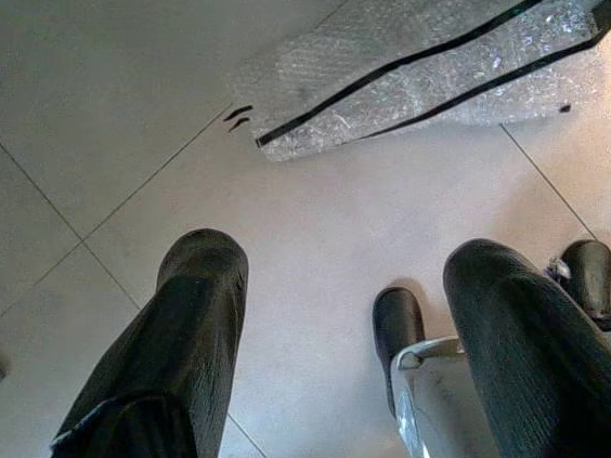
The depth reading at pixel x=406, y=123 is 0.562 metres.
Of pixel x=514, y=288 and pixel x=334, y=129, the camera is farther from pixel x=334, y=129.
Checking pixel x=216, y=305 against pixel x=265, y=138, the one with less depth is pixel x=216, y=305.
